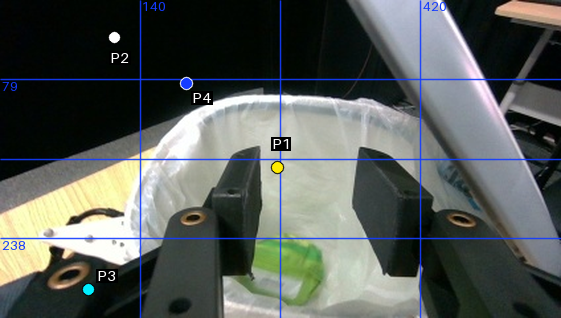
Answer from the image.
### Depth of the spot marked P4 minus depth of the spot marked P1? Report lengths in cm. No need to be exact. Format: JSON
{"result_cm": 138}

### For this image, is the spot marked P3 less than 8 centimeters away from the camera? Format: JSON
{"result": true}

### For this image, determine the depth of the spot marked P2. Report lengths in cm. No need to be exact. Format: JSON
{"result_cm": 129}

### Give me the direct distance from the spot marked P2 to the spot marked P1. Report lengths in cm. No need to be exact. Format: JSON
{"result_cm": 135}

